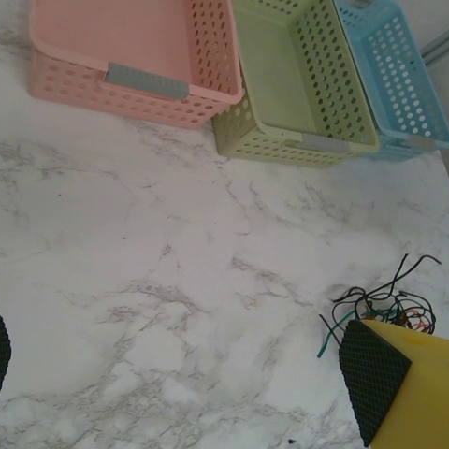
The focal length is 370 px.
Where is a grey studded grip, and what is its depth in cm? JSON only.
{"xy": [122, 75], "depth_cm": 31.6}
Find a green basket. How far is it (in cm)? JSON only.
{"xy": [302, 114], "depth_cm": 54.6}
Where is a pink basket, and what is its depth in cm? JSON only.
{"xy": [147, 60], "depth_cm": 43.9}
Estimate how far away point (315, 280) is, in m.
0.460
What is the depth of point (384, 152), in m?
0.569
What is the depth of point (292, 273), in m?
0.446
